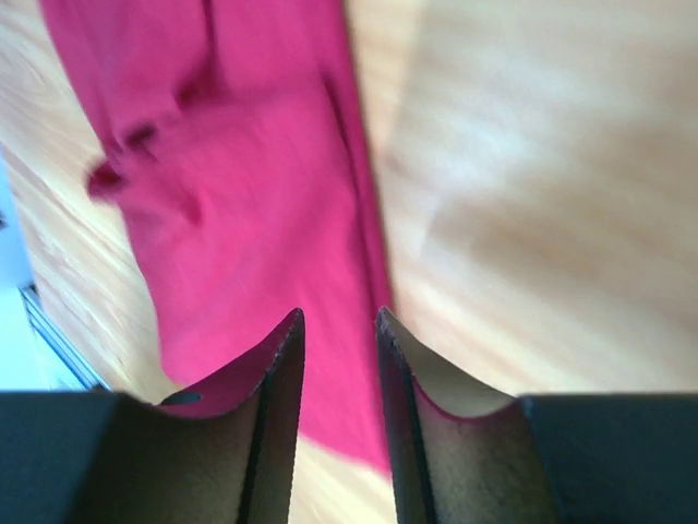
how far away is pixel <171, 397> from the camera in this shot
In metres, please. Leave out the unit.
0.074

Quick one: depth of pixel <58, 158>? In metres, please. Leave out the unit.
0.376

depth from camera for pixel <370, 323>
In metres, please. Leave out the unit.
0.191

